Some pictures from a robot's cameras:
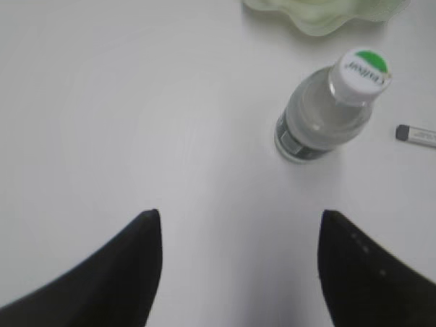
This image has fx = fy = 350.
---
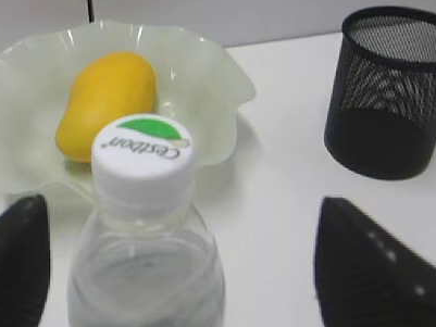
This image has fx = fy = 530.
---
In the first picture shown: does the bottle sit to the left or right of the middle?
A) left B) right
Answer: B
